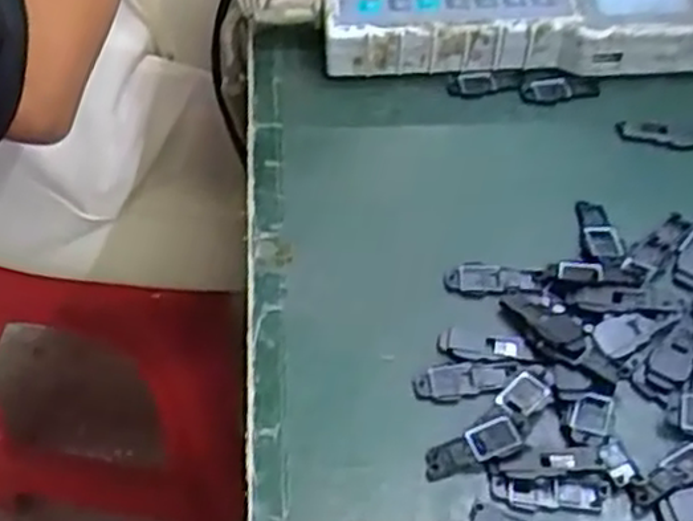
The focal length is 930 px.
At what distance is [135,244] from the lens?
28.15 inches

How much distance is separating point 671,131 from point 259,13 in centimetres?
21.4

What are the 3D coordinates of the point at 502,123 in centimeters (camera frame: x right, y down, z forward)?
(7.6, -6.7, 46.0)

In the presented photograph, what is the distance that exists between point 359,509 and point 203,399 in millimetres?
512

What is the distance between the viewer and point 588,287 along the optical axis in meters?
0.389

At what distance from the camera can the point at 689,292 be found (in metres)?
0.393

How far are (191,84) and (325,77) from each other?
0.270 metres

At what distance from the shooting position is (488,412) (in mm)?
355

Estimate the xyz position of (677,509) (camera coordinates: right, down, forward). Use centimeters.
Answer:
(11.6, 8.8, 33.1)

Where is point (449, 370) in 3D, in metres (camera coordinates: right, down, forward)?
(0.041, 0.043, 0.369)

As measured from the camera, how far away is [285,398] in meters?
0.364

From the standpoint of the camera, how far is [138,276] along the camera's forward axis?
0.741 meters

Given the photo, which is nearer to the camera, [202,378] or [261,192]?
[261,192]

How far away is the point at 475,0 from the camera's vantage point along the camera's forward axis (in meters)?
0.480

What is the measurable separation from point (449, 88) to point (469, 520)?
0.231m

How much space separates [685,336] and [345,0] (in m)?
0.235

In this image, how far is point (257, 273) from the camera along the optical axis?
40.3 centimetres

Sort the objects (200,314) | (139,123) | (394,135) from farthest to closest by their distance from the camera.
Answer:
(200,314), (139,123), (394,135)

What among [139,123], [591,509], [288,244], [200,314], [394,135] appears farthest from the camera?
[200,314]

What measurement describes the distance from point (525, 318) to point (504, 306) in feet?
0.048

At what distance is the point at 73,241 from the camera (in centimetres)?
70.7

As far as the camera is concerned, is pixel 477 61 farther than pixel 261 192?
Yes

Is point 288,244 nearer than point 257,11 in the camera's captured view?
Yes
